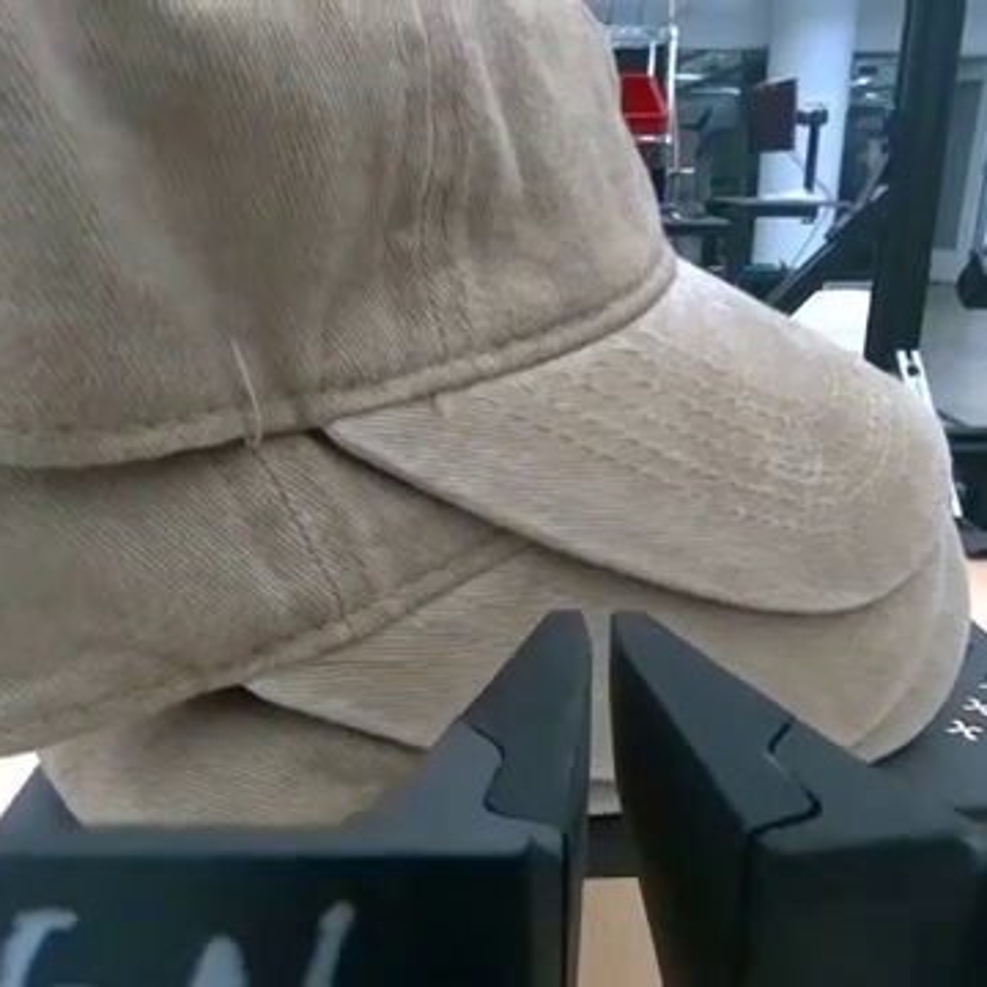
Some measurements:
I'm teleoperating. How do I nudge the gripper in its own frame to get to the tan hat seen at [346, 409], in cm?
left: 3 cm, up: 3 cm, forward: 2 cm
